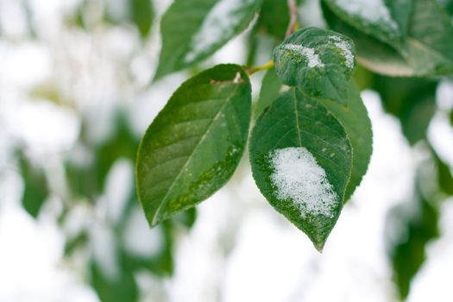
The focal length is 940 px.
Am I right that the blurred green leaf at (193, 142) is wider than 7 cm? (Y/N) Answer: N
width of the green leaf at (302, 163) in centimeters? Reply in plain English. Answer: Looks like 3.9 cm.
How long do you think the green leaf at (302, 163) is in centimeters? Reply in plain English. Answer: It's 6.3 cm long.
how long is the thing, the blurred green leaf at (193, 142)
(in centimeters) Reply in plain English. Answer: Best guess, 7.8 cm.
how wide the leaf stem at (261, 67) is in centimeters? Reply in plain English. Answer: It measures about 0.2 cm.
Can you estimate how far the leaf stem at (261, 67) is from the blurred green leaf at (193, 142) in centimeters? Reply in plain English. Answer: Estimated: 4.8 cm.
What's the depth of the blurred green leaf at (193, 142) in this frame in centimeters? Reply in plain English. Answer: 41.3 cm or so.
